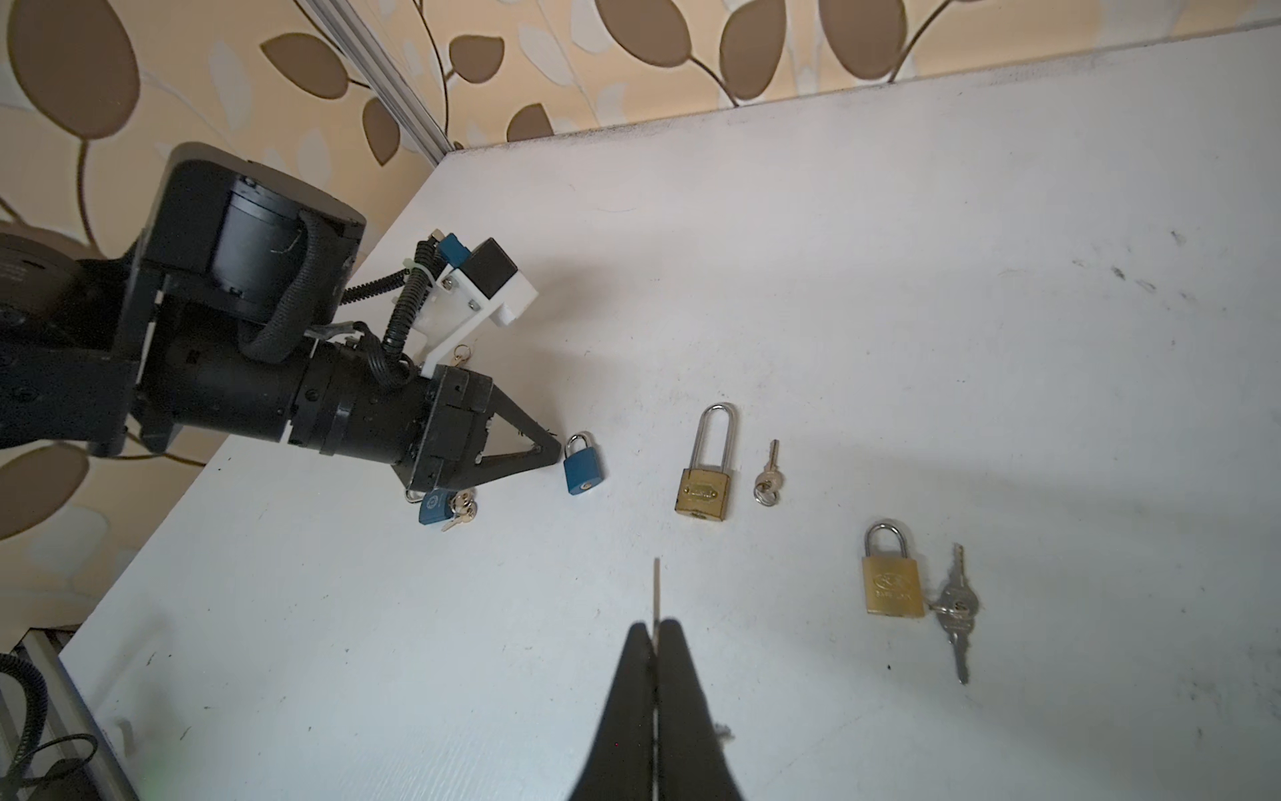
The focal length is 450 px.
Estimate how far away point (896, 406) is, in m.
0.270
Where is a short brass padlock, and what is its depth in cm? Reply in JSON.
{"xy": [892, 580], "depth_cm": 21.9}
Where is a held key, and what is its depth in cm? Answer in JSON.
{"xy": [656, 589], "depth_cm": 26.2}
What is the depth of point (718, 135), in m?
0.480
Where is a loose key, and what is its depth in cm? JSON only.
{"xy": [769, 476], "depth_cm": 27.3}
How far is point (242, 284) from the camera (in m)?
0.193
